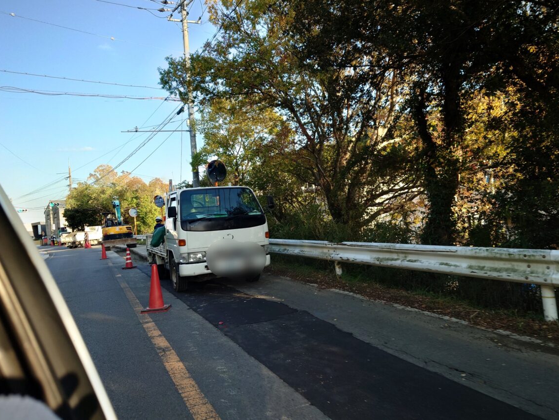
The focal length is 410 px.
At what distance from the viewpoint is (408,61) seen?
28.0 feet

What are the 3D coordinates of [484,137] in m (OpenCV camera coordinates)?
(4.31, -1.53, 8.46)

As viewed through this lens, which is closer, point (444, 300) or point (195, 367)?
point (195, 367)

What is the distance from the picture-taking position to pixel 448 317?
548 cm

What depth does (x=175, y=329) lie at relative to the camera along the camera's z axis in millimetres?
6018

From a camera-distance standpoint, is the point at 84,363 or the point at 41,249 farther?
the point at 41,249

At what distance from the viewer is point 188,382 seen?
407 cm

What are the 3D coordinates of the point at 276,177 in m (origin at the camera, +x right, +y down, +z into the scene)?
(-0.12, -1.20, 14.84)

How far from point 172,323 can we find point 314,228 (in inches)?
212

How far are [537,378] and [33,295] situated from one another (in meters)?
4.05

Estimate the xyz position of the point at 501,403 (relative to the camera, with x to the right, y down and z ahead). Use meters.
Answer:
(1.79, 1.56, 3.25)

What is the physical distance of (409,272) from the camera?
7.57 m

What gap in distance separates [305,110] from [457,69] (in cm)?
475

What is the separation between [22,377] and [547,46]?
27.2ft

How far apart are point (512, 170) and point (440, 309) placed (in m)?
3.01

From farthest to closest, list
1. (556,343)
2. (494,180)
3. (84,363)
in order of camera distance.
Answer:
(494,180)
(556,343)
(84,363)

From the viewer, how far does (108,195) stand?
6165 cm

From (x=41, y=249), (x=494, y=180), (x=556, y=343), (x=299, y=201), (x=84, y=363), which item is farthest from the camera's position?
(x=41, y=249)

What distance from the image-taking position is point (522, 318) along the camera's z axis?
508 centimetres

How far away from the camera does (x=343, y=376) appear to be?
13.0 feet

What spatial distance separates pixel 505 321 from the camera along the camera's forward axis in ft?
16.7

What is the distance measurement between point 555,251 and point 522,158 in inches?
106

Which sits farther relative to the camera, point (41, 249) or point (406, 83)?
point (41, 249)
